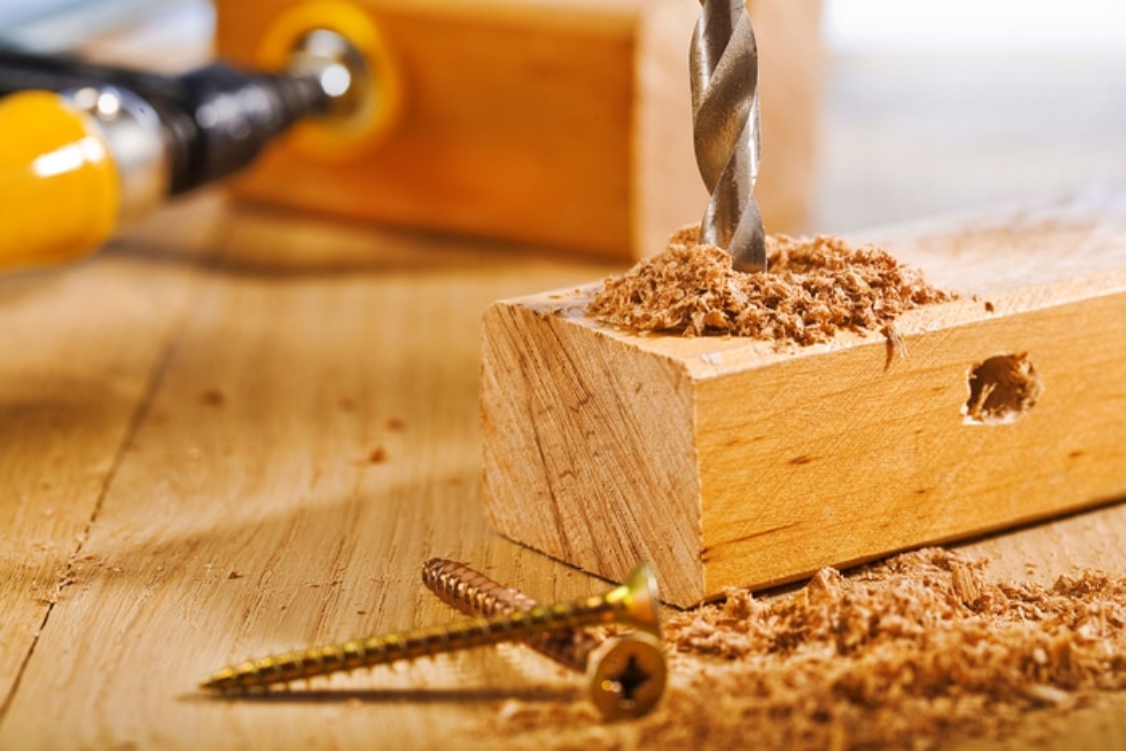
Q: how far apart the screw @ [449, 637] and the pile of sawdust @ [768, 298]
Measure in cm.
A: ~5.7 centimeters
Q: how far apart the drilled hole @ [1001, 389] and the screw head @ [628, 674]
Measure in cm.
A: ~7.0 centimeters
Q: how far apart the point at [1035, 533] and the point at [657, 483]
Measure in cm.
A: ~5.5 centimeters
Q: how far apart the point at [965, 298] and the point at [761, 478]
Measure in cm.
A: ~3.4 centimeters
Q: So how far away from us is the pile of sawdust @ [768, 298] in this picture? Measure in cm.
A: ~26.1 centimeters
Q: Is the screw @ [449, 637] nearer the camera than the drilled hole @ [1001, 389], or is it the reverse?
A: the screw
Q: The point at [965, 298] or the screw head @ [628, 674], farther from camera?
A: the point at [965, 298]
